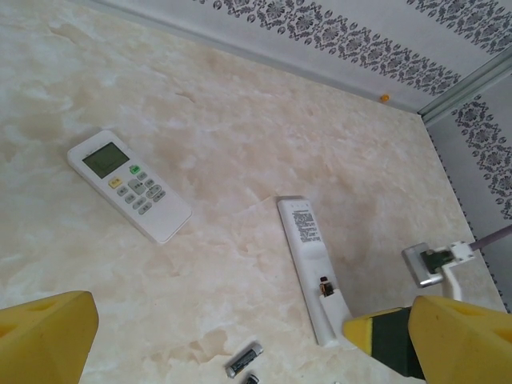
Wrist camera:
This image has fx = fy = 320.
To bring the grey-capped battery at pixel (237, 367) to the white remote control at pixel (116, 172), is the motion to the right or to the left in the image?
=> left
Would the fingertips end up beyond the white remote control if the gripper moved forward exactly 18 inches? Write 1 for yes and 0 for no.
=> 1
In the frame, which way do you look from the grey-capped battery to find the white remote control: down or up?
=> up
If the gripper were moved 6.6 inches forward, would its fingertips pass beyond the grey-capped battery? Write 1 for yes and 0 for no.
=> 1
